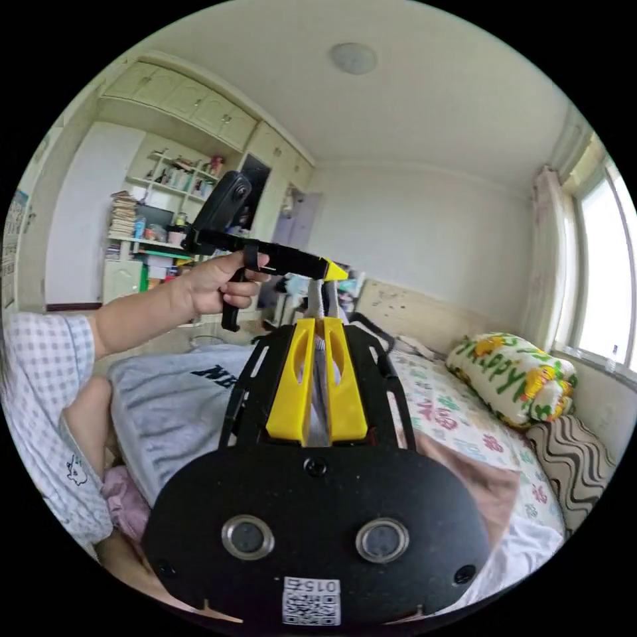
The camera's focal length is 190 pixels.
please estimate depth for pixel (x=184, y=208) ~69.6 inches
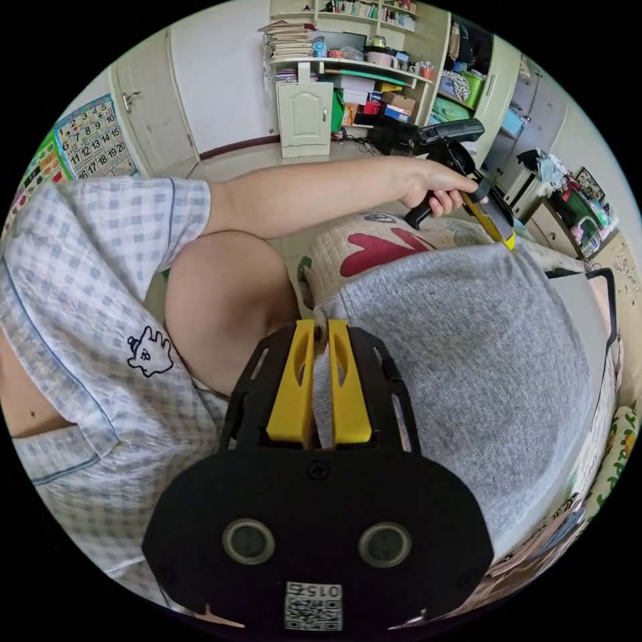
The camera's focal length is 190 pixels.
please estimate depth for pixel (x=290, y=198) ~7.1 inches
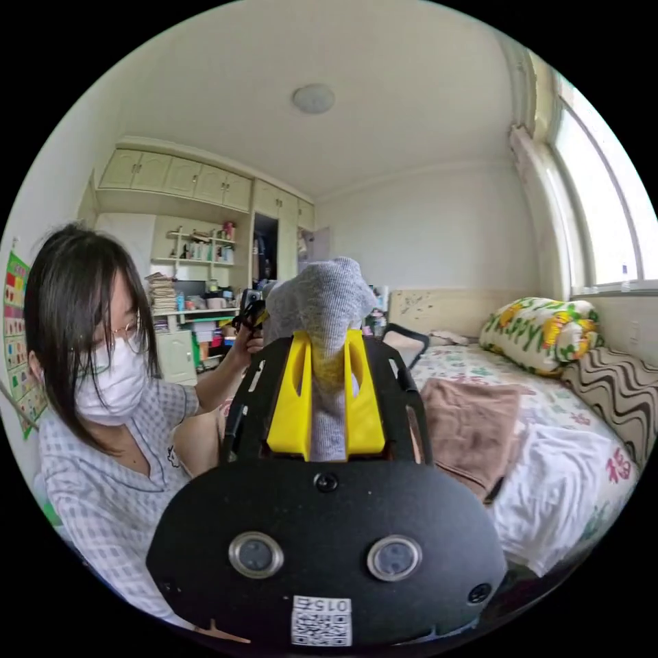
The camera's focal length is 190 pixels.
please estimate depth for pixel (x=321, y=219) ~122.6 inches
